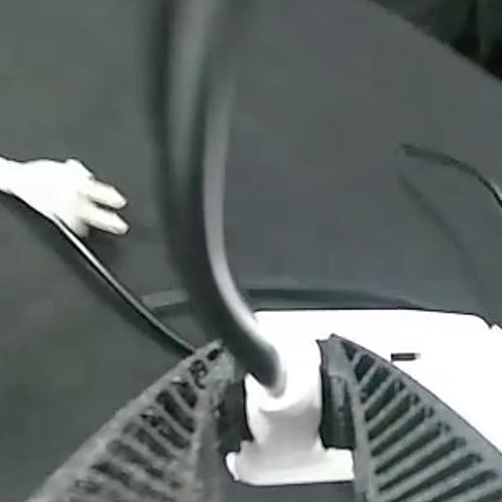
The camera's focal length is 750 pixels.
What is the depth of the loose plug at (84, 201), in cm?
27.2
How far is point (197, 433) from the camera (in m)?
0.105
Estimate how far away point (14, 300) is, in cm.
24.8
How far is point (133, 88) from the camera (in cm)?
32.1
